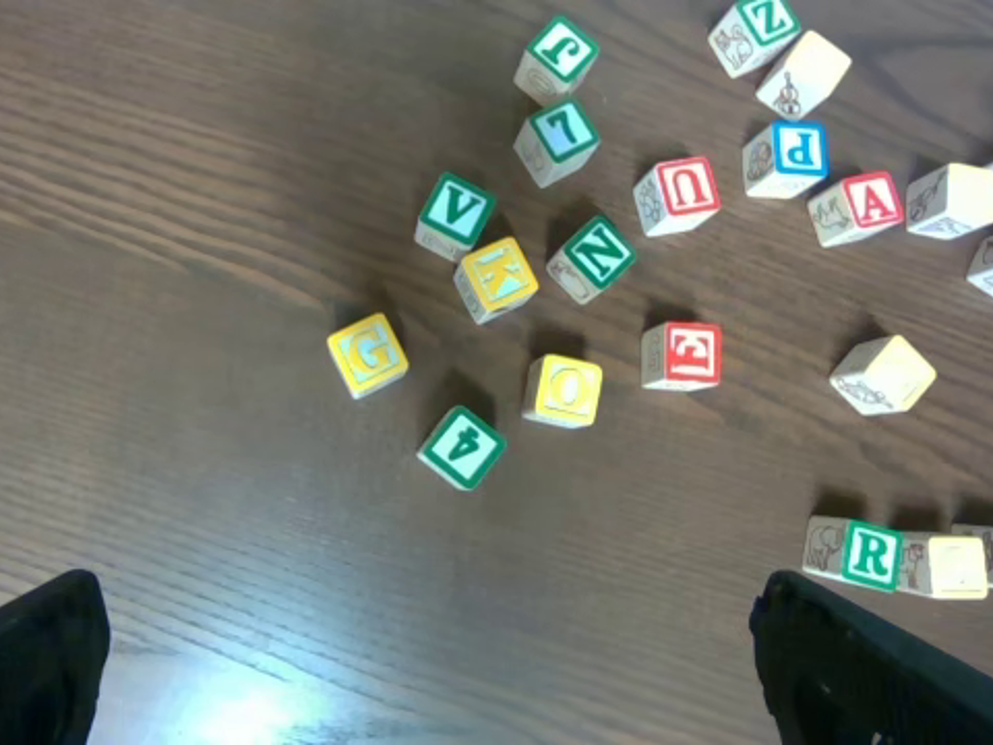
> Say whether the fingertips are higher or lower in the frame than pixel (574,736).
higher
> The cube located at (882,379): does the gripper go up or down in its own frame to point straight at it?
down
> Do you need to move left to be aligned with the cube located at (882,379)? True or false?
false
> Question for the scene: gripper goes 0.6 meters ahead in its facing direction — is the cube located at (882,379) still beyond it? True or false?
false
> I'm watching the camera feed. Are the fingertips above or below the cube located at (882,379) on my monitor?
below
